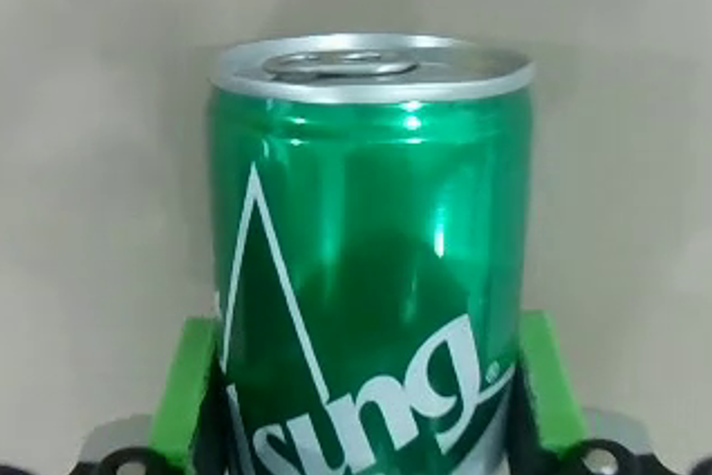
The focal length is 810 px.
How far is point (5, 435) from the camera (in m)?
0.179
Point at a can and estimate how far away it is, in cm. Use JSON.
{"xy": [370, 160], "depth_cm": 10.8}
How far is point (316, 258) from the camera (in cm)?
11.1
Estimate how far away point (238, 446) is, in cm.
12.5
